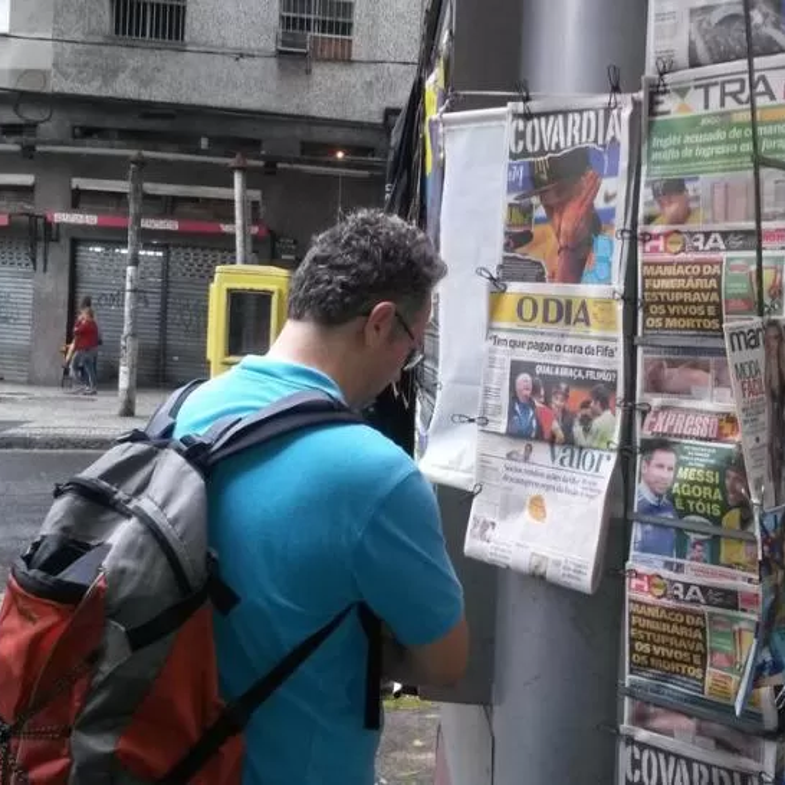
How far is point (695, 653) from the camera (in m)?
2.049
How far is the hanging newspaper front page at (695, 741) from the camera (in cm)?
207.2
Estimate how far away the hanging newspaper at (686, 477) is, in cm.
204.7
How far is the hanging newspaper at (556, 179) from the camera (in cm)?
223.0
